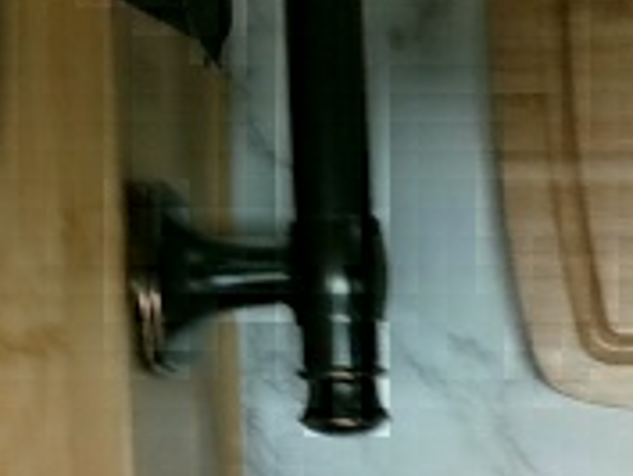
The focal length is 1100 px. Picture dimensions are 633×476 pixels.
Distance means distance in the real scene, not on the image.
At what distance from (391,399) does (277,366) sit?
4.1 cm

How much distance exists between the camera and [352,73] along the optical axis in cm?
29.8

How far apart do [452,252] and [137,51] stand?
13.6 cm

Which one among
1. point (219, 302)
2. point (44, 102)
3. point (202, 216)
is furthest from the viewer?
point (202, 216)

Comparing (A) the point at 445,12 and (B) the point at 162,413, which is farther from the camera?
(A) the point at 445,12

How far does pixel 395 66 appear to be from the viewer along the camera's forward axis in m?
0.383

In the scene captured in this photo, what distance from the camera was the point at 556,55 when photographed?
1.185 ft

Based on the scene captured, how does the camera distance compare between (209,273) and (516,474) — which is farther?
(516,474)

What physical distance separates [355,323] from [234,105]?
12.9cm

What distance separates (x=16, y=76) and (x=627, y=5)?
19.8cm

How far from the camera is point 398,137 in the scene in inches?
15.02

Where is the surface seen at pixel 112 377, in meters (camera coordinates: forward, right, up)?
(0.256, -0.048, -0.033)

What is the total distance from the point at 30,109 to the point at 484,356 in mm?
182

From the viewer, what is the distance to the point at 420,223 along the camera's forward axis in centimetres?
37.9

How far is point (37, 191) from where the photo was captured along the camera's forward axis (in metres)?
0.260

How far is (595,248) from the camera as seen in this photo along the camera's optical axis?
35.4cm

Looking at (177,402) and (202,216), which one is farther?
(202,216)

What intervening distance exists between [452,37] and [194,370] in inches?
5.76

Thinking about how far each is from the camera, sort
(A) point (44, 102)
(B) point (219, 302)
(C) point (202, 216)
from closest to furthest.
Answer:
(A) point (44, 102), (B) point (219, 302), (C) point (202, 216)

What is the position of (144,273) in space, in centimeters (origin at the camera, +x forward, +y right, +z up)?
(27.5, -4.3, -0.9)

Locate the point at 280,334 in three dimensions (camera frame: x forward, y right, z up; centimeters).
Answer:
(38.3, -1.2, -3.4)

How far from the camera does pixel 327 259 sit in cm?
28.9

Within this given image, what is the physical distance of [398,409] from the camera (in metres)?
0.377
